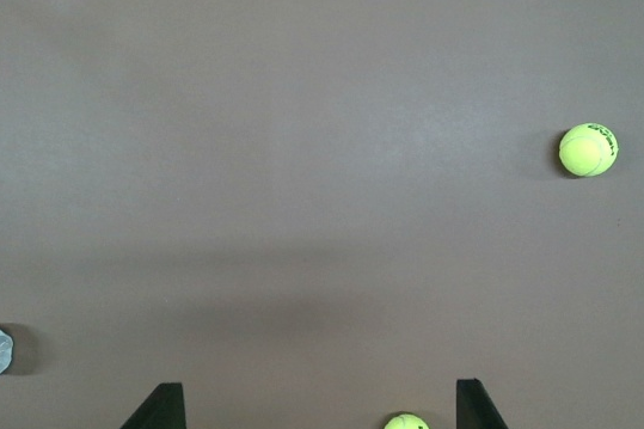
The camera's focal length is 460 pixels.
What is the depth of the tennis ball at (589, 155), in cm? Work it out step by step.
Real span ≈ 6.5 cm
Edge pixels: (589, 123), (589, 176)
Span in the image = 176 − 123 = 53 px
Depth = focal length × real span ÷ span in the image = 460 × 6.5 ÷ 53 = 56.4 cm
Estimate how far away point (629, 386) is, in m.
0.645
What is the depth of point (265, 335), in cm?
65.5
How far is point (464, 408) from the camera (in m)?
0.146
